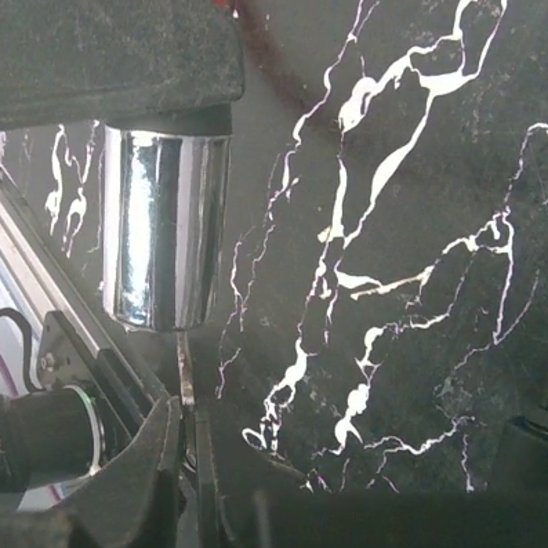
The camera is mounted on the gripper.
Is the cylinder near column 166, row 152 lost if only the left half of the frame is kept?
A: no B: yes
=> A
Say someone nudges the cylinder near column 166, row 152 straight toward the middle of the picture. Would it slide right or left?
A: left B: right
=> B
